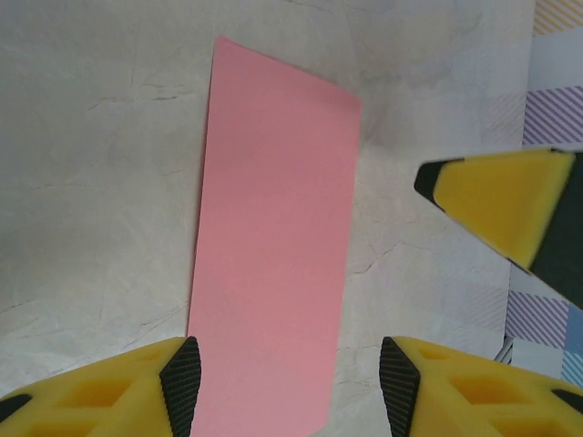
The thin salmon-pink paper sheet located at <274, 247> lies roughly 9.0 centimetres from the fingertips.
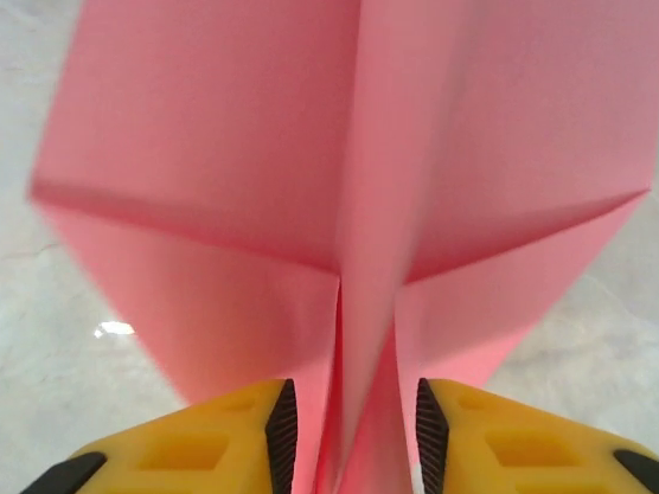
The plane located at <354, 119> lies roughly 5.5 centimetres from the fingertips.
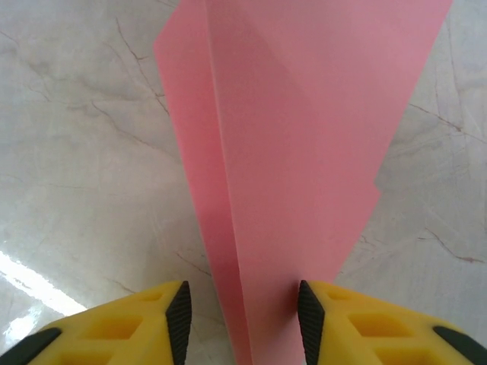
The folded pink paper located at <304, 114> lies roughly 6.8 centimetres from the fingertips.
